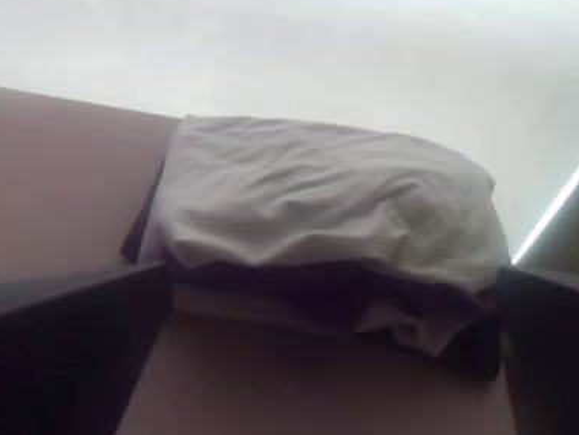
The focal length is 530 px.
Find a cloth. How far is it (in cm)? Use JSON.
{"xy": [323, 225], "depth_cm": 37.9}
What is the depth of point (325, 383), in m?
0.394
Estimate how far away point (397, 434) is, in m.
0.374
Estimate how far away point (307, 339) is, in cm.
42.2
